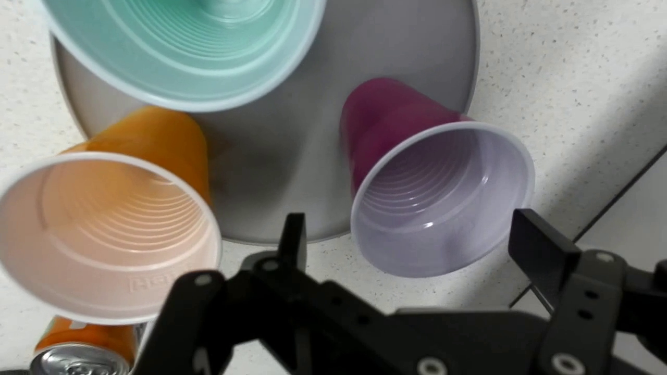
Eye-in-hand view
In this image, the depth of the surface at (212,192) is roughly 29.6 centimetres.
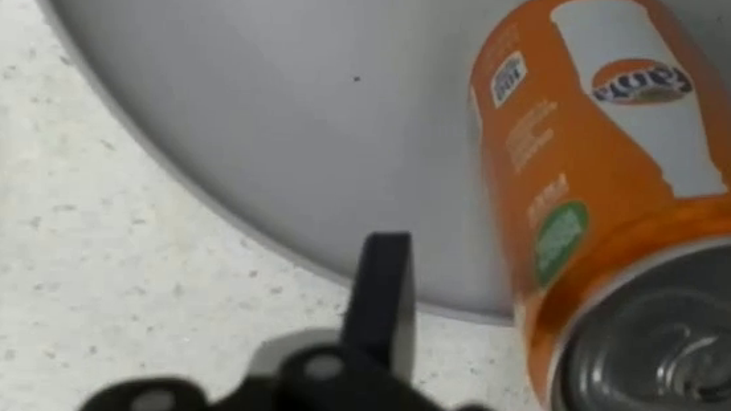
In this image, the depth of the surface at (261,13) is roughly 22.6 centimetres.
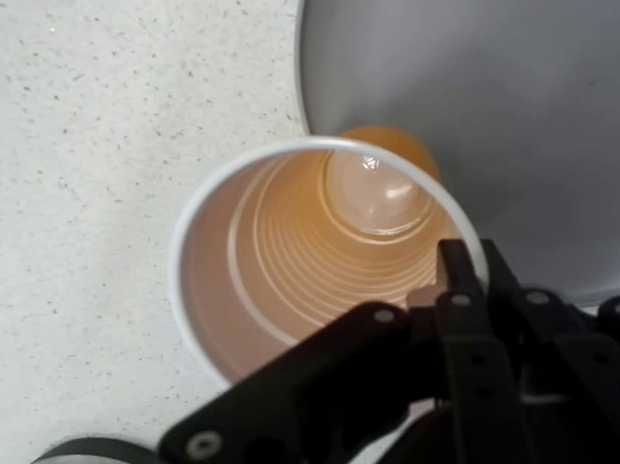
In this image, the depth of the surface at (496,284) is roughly 13.8 centimetres.
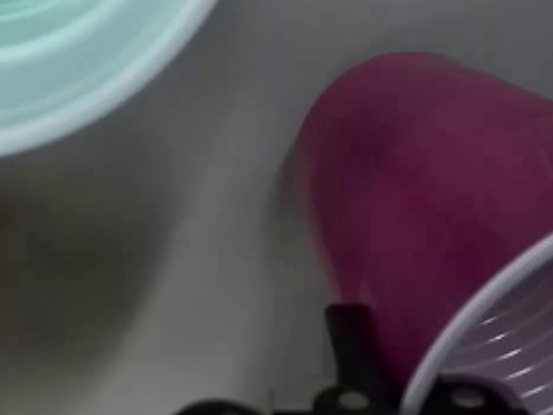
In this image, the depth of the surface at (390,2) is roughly 24.7 centimetres.
